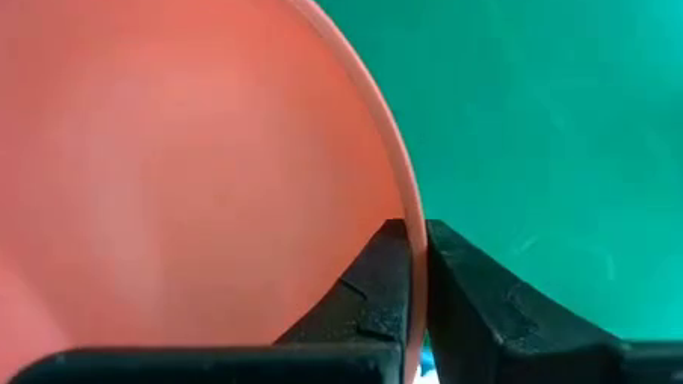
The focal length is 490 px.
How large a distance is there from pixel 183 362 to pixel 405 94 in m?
0.224

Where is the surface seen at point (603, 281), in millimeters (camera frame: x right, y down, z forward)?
(142, 49, 259)

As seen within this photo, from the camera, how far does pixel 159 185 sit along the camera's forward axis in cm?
13.7

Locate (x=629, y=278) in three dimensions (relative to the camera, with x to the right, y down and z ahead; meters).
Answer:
(0.157, 0.047, 0.259)

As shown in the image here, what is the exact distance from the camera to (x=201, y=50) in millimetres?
122

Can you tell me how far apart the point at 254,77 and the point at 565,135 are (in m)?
0.189

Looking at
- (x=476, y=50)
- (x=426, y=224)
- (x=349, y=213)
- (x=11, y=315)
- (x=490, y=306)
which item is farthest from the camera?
(x=476, y=50)

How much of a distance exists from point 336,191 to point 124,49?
0.209 feet

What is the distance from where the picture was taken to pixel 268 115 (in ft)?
0.412

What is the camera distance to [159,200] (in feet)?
0.454

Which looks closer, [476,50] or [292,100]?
[292,100]

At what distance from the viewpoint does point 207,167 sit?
0.134 m

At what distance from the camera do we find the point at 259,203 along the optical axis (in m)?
0.134

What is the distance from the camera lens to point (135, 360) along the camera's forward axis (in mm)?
36

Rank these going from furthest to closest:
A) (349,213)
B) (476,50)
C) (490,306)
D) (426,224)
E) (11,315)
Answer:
1. (476,50)
2. (11,315)
3. (349,213)
4. (426,224)
5. (490,306)

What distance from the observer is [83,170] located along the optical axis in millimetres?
138

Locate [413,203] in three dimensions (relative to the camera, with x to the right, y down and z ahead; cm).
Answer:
(1.4, 0.2, 9.5)

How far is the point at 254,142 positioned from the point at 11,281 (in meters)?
0.079

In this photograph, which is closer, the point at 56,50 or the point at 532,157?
the point at 56,50

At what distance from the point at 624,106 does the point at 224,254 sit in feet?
0.723

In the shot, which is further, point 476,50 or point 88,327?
point 476,50

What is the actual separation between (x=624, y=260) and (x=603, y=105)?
0.085 metres

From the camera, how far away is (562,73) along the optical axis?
0.246 m
